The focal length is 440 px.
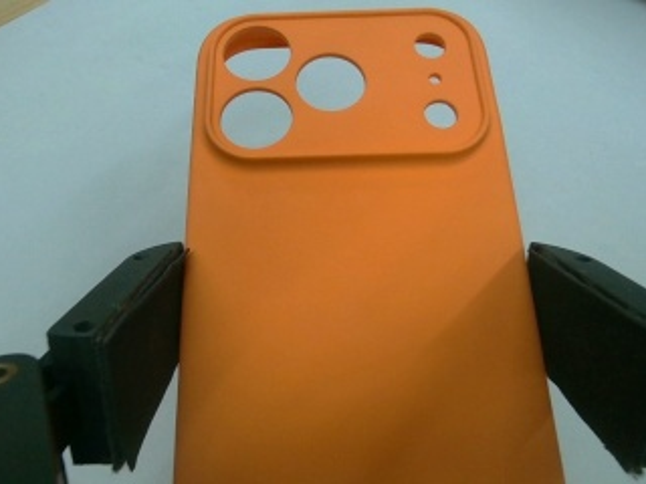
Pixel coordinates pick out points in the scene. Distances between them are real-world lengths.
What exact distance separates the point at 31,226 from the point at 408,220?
0.182 meters

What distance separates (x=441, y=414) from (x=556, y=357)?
2.4cm

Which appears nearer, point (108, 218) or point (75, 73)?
point (108, 218)

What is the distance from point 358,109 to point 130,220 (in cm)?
14.0

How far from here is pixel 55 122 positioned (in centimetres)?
22.1

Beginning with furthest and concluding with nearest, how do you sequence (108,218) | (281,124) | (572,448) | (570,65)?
1. (570,65)
2. (281,124)
3. (108,218)
4. (572,448)

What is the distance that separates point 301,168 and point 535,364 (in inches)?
2.30

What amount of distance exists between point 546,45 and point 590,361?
238 millimetres

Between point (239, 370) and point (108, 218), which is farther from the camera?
point (108, 218)

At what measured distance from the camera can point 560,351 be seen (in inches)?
3.14

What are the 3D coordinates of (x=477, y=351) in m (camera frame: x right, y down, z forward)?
(0.028, 0.020, 0.082)

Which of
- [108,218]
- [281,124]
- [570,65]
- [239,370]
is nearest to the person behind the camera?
[239,370]

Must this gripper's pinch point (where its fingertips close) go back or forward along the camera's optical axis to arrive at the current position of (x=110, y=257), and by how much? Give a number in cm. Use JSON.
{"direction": "forward", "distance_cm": 7.3}

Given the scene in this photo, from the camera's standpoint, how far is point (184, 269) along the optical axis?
86 mm

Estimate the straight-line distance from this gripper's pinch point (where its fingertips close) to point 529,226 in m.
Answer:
0.122

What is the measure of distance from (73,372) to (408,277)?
2.30 inches

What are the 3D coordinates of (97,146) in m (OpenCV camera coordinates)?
(-0.113, -0.048, 0.214)

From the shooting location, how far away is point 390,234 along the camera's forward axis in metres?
0.088

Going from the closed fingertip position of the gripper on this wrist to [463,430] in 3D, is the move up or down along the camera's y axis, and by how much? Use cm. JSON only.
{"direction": "down", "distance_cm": 2.6}

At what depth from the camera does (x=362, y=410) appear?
7.7cm

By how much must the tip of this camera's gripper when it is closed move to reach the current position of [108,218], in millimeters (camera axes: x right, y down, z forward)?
(-103, -18, 82)

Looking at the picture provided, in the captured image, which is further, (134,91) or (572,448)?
(134,91)

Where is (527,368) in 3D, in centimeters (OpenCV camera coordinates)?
(3.8, 2.3, 8.2)

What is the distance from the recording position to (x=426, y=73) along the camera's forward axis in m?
0.098

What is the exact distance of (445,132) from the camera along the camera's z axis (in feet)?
0.307

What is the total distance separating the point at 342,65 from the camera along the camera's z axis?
24.2 centimetres

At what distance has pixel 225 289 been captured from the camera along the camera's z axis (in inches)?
3.31
